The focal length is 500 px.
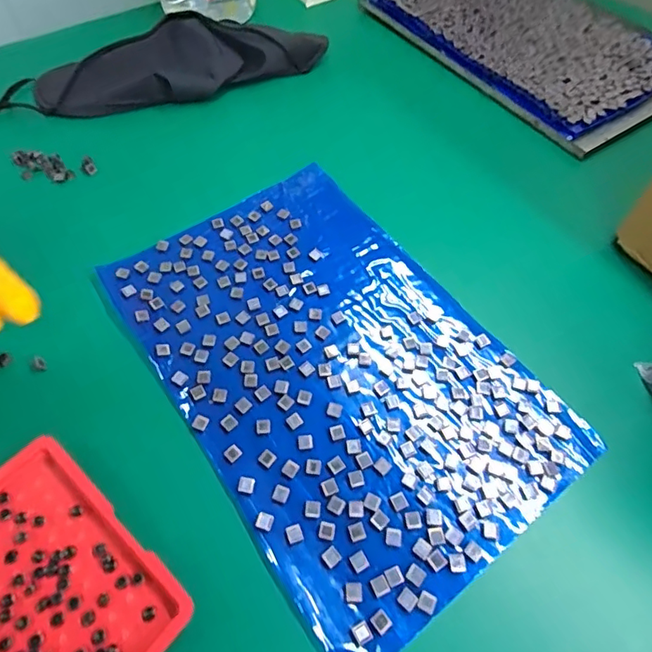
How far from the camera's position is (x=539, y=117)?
349 millimetres

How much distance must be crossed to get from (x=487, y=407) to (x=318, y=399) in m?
0.079

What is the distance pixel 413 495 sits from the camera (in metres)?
0.222

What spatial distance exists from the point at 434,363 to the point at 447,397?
0.018m

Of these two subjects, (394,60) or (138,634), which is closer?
(138,634)

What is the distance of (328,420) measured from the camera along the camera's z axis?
0.236 meters

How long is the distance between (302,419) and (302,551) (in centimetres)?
5.4

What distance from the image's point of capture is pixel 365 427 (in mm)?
236

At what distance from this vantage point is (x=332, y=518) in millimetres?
215

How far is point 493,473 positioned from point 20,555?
0.198 meters

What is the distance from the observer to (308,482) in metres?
0.222

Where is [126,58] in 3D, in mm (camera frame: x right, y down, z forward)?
(-142, -191, 342)

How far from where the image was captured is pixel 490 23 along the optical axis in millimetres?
408

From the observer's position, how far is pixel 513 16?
1.364ft

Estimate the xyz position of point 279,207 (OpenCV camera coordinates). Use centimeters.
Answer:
(-2.9, -7.3, 30.4)

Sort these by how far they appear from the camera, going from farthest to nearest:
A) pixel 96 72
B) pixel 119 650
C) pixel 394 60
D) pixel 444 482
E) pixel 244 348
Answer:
pixel 394 60, pixel 96 72, pixel 244 348, pixel 444 482, pixel 119 650

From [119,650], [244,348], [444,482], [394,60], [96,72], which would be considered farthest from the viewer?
[394,60]

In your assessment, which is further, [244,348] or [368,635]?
[244,348]

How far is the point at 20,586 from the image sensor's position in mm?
197

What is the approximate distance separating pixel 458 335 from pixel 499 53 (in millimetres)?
260

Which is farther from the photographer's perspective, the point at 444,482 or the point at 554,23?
the point at 554,23

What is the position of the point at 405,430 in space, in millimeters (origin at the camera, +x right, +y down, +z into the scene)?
(36, 47, 237)

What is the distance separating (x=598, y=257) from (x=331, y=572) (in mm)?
241
